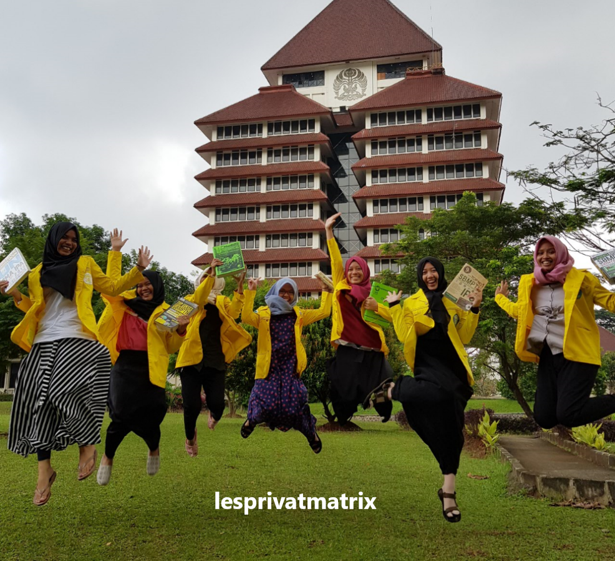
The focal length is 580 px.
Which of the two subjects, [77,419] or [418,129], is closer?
[77,419]

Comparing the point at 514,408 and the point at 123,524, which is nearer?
the point at 123,524

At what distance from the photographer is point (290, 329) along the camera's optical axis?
24.4ft

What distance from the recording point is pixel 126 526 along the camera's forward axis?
25.5 ft

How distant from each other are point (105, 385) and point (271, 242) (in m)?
42.1

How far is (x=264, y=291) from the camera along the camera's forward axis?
2527 cm

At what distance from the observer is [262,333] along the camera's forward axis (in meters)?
7.30

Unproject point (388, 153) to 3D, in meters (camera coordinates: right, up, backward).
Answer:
(6.57, 10.28, -47.53)

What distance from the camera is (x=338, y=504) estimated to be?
9305 mm

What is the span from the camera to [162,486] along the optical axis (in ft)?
33.0

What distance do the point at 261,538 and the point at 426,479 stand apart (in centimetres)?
495

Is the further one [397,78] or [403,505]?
[397,78]

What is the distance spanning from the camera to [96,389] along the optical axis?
590cm

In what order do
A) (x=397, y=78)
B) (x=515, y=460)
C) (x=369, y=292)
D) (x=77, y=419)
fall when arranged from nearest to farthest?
(x=77, y=419) < (x=369, y=292) < (x=515, y=460) < (x=397, y=78)

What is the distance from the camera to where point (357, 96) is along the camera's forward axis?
182ft

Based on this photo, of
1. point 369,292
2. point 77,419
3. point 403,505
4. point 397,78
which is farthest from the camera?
point 397,78

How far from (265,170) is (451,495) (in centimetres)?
4460

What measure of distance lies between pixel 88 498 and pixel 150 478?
5.51 feet

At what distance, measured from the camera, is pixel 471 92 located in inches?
1815

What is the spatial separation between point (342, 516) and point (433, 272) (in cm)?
440

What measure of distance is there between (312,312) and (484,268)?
14634 millimetres

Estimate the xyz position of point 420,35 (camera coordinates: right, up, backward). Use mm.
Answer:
(10651, 22974, -54938)

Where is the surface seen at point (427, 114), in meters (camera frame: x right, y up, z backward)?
(9.70, 13.43, -47.19)
